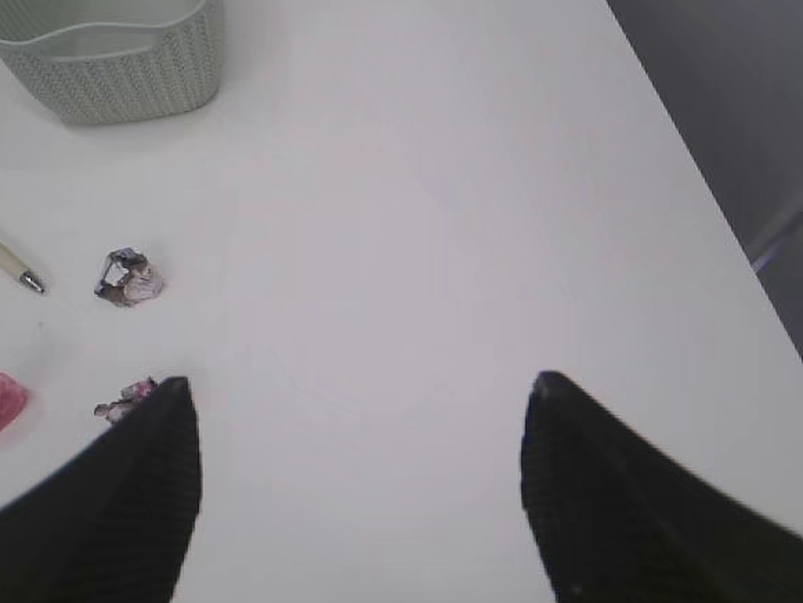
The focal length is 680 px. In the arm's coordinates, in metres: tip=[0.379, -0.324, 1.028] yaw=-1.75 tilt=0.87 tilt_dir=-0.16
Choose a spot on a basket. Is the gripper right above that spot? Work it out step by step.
Basket: at (107, 29)
Going straight down, the gripper lands at: (359, 511)
Offset right in the image: about -0.150 m
Offset up in the image: about 0.271 m
Image right, in the arm's axes = (cos(yaw), sin(yaw)) = (cos(-1.75), sin(-1.75)) = (-0.178, -0.984)
Image up, in the arm's axes = (-sin(yaw), cos(yaw)) = (0.984, -0.178)
Move = offset right * image right + offset up * image up = -0.150 * (-0.178, -0.984) + 0.271 * (0.984, -0.178) = (0.293, 0.099) m
New position = tip + move = (0.379, -0.324) + (0.293, 0.099) = (0.672, -0.225) m
Distance to move = sqrt(0.293^2 + 0.099^2) = 0.309 m
Lined up (within 0.02 m)? 0.309 >= 0.02, so no
